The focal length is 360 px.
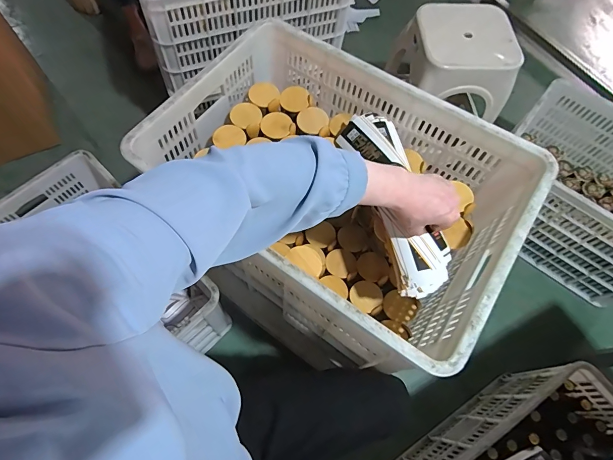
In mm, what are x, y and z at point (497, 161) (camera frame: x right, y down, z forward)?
(337, -122, 675)

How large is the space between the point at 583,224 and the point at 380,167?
0.913 m

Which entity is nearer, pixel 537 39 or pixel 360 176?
pixel 360 176

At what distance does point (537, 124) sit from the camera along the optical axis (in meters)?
1.346

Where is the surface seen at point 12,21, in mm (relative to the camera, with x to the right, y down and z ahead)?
(-1311, -923, 1505)

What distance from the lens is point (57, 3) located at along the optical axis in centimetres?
163.6

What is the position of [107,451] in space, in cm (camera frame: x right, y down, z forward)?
(-12.5, 13.8, 21.0)

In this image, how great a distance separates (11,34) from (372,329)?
1.750 meters

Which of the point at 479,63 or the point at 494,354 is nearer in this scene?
the point at 479,63

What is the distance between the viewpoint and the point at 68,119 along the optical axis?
5.146 ft

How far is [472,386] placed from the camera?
111.8 centimetres

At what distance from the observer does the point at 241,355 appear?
1.098m

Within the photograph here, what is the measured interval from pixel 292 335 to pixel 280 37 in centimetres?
75.3

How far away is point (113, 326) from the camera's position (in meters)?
0.213

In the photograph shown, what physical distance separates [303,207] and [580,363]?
2.857 feet

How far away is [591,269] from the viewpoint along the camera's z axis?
1.173 m

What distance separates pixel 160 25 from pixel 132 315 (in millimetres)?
926

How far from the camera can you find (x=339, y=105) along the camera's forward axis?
78.8cm

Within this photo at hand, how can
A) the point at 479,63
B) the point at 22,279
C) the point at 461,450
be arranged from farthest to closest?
the point at 479,63 → the point at 461,450 → the point at 22,279

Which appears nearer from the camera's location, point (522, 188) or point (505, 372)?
point (522, 188)

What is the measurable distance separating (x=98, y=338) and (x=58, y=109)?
179.1 cm

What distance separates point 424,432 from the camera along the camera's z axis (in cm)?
105.6

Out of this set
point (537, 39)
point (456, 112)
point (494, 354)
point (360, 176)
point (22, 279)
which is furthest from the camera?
point (537, 39)
